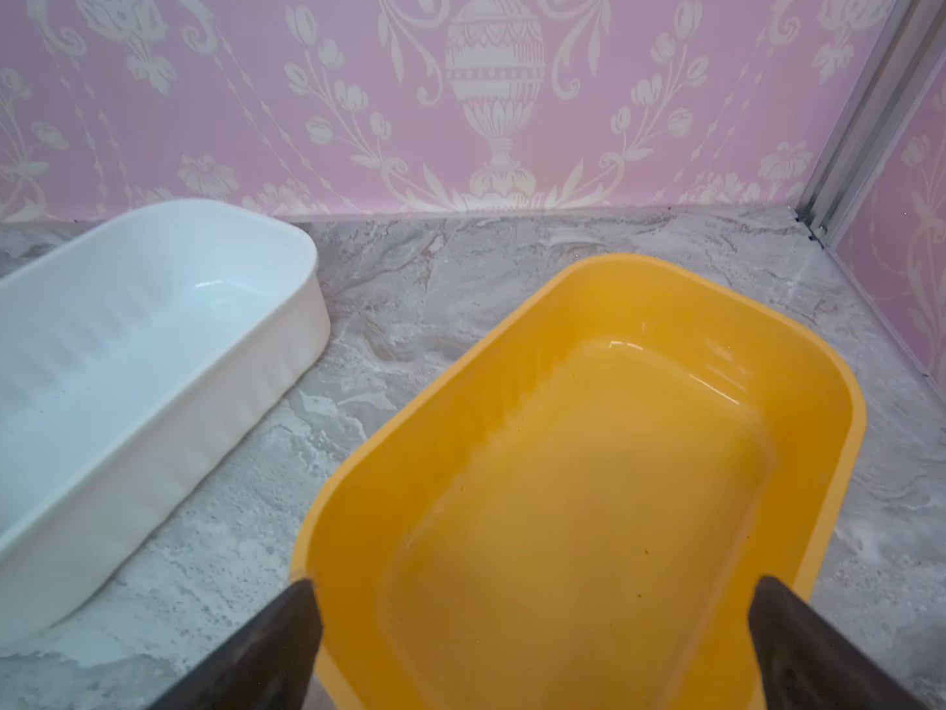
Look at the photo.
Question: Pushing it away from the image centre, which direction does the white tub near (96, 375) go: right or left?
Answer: left

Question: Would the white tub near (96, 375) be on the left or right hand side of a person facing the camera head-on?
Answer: right

